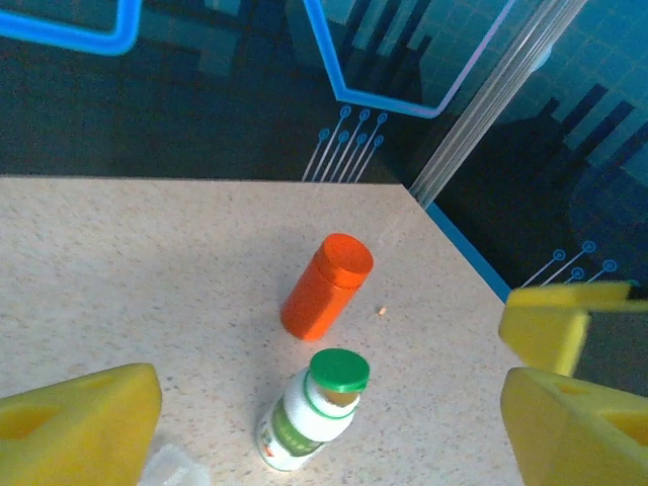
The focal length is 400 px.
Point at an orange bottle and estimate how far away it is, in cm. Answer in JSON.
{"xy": [340, 265], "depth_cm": 34.0}
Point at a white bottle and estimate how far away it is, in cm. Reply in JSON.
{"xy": [316, 407], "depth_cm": 25.1}
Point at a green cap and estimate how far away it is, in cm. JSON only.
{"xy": [338, 370], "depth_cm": 25.3}
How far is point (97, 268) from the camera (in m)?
0.36
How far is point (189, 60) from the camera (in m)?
0.40
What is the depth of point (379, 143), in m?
0.64
